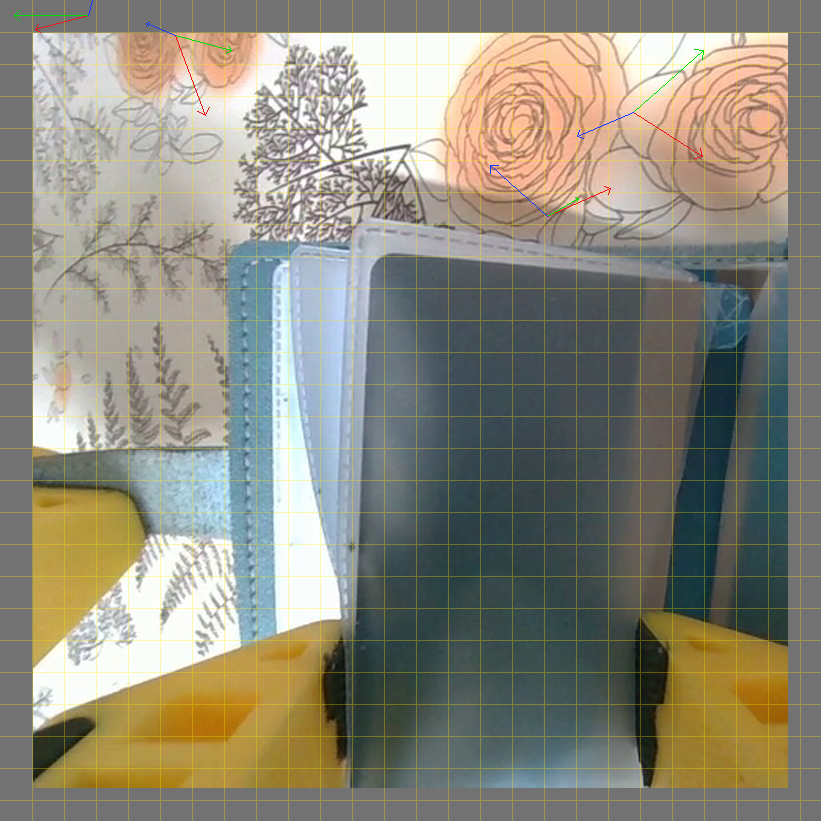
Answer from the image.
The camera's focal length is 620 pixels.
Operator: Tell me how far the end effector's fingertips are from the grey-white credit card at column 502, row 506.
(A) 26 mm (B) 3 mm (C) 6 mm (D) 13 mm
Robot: A
